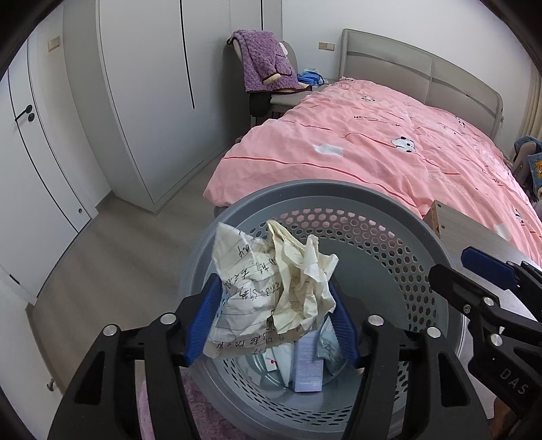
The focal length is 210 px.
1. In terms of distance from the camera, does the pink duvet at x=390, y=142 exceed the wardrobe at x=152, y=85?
No.
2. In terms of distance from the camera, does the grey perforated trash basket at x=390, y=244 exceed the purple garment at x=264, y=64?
No.
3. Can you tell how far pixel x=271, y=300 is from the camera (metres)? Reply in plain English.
The distance from the camera to pixel x=271, y=300 is 0.097 metres.
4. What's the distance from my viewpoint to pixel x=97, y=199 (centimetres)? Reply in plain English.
From the viewpoint of this photo, pixel x=97, y=199 is 111.4 centimetres away.
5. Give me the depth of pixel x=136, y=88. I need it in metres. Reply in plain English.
Pixel x=136, y=88 lies at roughly 0.652 metres from the camera.
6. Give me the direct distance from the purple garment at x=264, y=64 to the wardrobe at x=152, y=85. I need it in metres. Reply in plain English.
The wardrobe at x=152, y=85 lies at a distance from the purple garment at x=264, y=64 of about 0.651 metres.
